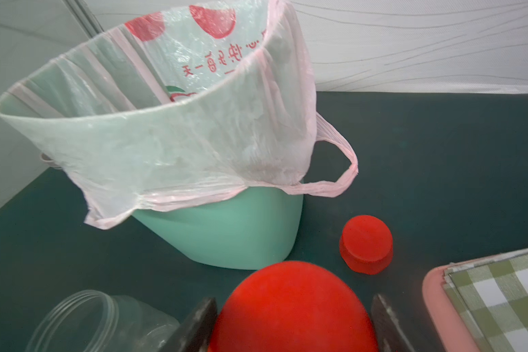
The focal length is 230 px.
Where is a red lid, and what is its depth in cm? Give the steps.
Pixel: (366, 241)
Edge pixels: (339, 244), (392, 245)
Span in the image = √((392 - 339)² + (245 - 244)²) = 53 px
Real span ≈ 6.7 cm
Distance = focal length × real span / span in the image = 230 × 6.7 / 53 = 29.1 cm
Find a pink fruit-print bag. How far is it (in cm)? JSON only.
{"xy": [171, 113], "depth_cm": 13.1}
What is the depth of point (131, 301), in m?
0.236
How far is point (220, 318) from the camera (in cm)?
8.7
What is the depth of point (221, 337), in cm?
8.0
